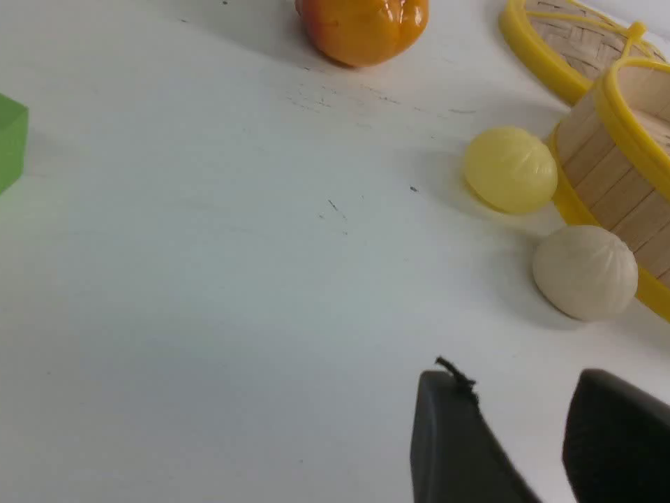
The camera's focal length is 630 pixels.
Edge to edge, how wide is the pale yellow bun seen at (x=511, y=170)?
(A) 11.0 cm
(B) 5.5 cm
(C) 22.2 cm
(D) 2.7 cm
(B)
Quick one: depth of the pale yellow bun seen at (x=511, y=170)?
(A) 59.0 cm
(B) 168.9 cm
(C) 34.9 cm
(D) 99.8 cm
(C)
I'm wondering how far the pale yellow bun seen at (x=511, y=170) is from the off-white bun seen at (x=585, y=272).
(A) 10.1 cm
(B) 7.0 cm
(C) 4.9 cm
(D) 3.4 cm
(B)
